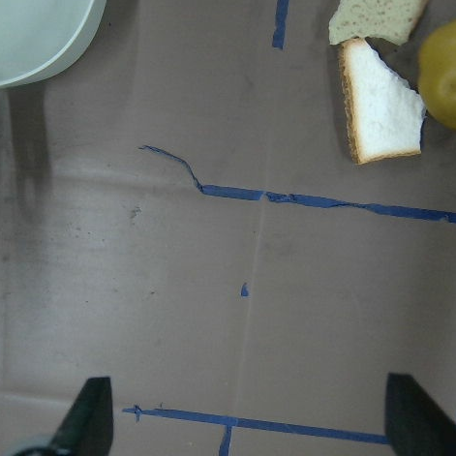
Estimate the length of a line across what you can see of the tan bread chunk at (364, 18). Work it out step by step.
True size ≈ 7.6 cm
Edges: (331, 18), (419, 18)
Size in pixels = 419 - 331 = 88 px
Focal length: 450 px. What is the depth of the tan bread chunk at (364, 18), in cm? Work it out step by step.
Depth = focal length * true size / size in pixels = 450 * 7.6 / 88 = 38.9 cm
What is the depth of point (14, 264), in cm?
45.3
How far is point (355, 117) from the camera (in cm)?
40.1
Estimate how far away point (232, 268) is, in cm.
44.5
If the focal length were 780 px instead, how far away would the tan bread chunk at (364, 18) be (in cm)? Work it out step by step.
Depth = focal length * true size / size in pixels = 780 * 7.6 / 88 = 67.4 cm
